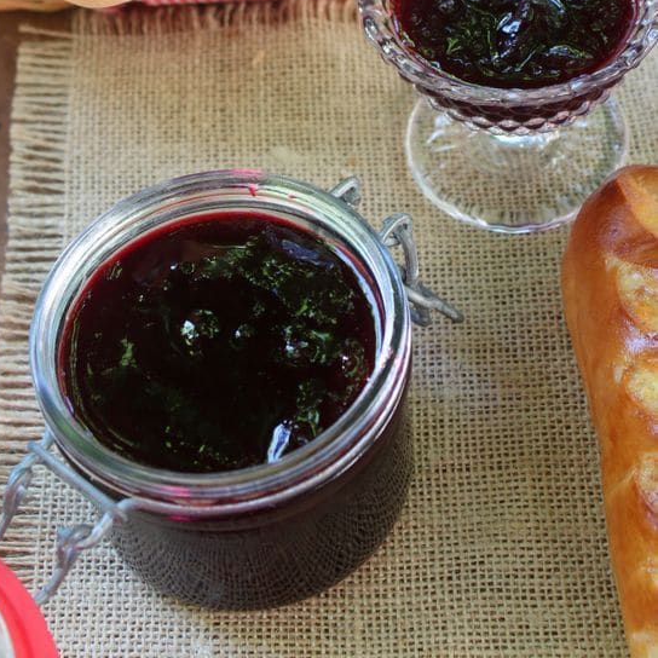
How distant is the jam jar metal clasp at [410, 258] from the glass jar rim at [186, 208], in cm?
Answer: 6.0 cm.
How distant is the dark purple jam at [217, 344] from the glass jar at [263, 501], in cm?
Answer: 4.2 cm.
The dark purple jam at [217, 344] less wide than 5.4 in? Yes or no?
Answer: Yes.
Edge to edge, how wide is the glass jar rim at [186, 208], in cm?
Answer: 9.3 cm.
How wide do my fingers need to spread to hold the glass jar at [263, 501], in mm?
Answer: 92 mm.
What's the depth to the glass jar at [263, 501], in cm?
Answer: 43.6 cm.
